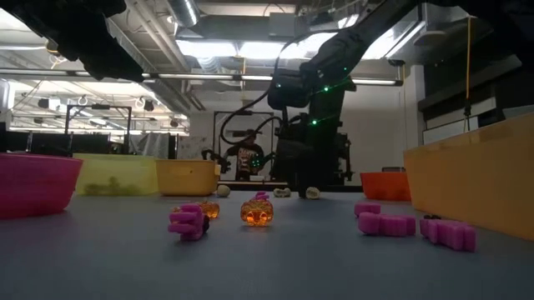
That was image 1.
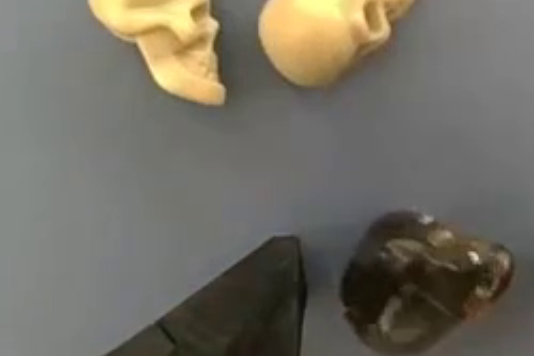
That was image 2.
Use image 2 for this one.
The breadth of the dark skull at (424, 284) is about 20 mm.
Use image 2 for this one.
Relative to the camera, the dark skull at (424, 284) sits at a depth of 99 mm.
